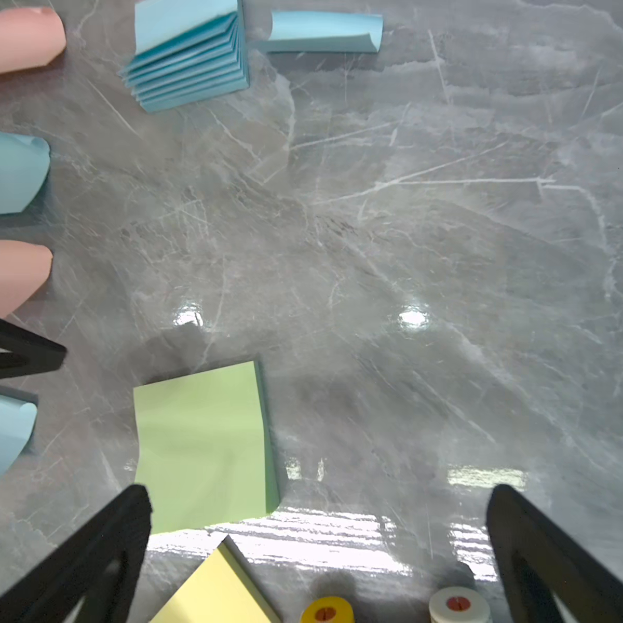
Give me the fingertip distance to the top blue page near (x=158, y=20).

11.9 in

